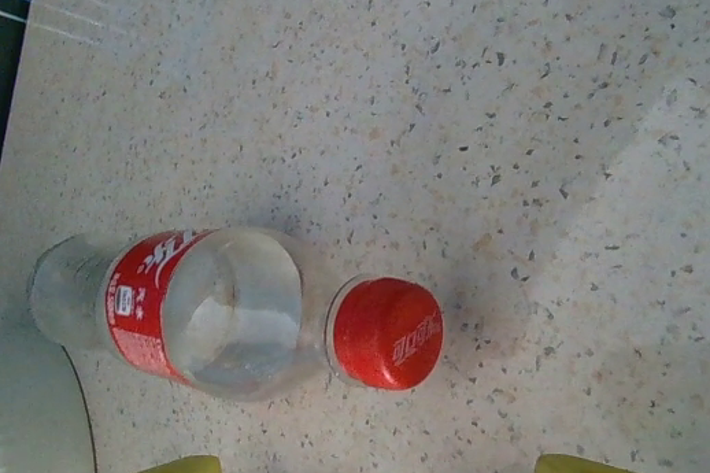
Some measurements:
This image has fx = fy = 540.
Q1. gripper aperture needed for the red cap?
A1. That'd be about 1.2 in.

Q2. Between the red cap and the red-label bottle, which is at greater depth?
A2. The red-label bottle is the more distant one.

